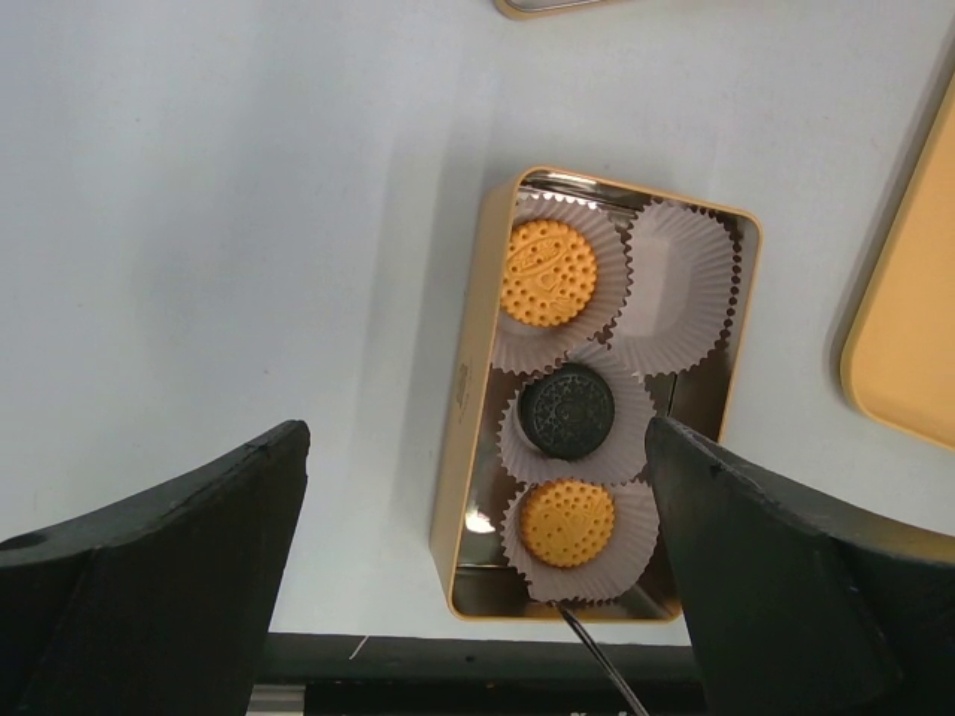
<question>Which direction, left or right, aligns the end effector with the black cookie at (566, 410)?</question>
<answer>Right.</answer>
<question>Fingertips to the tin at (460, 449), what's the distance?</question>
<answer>10.7 centimeters.</answer>
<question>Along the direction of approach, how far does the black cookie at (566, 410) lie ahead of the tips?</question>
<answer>7.6 centimeters.</answer>
